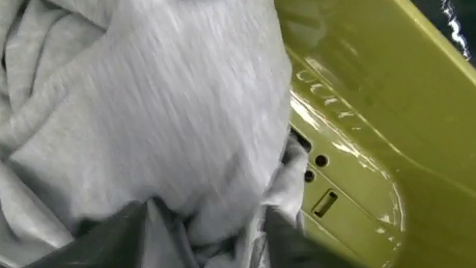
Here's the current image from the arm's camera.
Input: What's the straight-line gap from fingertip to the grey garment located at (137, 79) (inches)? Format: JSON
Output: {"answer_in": 2.2}
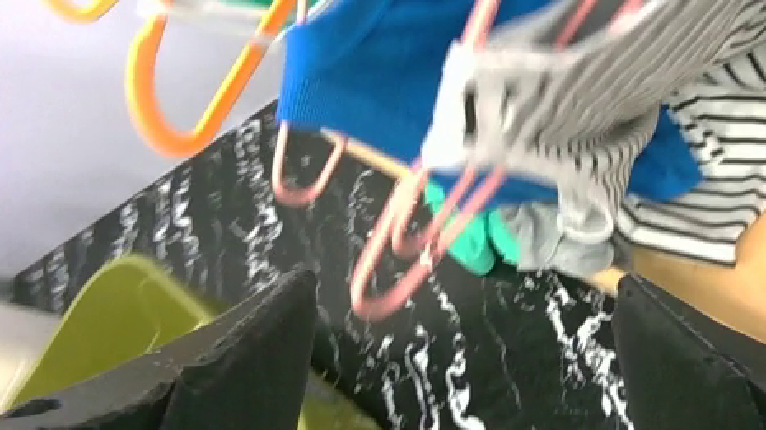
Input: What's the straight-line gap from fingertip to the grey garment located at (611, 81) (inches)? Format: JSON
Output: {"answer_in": 6.4}
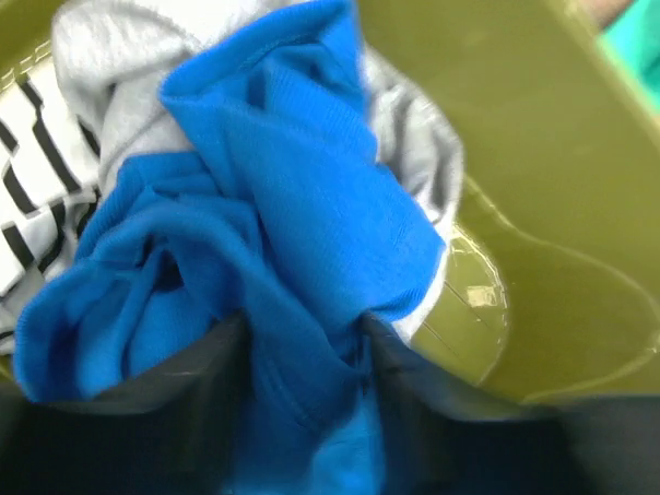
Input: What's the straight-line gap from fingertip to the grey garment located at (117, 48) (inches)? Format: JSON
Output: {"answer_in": 4.5}
